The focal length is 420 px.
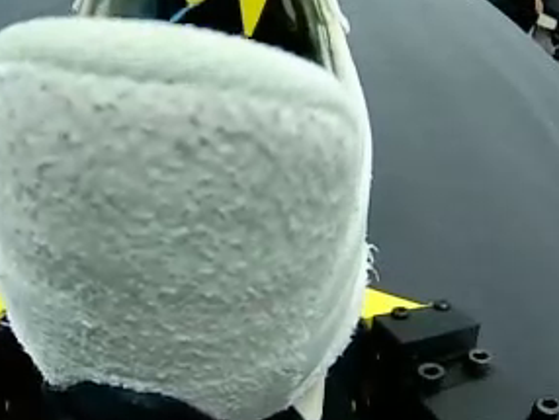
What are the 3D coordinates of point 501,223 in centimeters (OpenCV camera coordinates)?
(11.7, 1.3, 19.5)

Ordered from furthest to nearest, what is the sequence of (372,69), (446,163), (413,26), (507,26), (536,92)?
(507,26), (413,26), (536,92), (372,69), (446,163)

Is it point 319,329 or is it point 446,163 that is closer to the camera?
point 319,329

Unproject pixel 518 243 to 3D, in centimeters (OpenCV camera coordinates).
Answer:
(12.4, 2.3, 18.7)

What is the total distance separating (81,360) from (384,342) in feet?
0.185

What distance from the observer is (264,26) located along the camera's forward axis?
4.52 inches

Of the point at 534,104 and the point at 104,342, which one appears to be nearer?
the point at 104,342

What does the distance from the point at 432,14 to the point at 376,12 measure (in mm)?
88

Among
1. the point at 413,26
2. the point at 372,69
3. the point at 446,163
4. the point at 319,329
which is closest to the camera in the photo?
the point at 319,329

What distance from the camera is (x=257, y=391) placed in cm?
7.0

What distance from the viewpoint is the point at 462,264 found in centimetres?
17.4

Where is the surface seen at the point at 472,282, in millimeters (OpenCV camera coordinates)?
(86, 35, 168)

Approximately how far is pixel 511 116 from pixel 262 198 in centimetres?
29.4

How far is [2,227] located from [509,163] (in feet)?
0.860

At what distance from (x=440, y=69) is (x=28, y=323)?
328 mm

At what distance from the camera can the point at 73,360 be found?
6.2cm

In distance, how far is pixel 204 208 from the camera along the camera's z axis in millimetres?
50

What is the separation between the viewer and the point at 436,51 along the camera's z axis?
1.082 ft

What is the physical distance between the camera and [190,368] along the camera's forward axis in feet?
0.208

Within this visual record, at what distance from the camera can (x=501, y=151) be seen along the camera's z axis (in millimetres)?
240

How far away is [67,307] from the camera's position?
0.056 metres

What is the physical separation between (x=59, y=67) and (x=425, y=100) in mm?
263

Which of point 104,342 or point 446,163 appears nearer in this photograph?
point 104,342
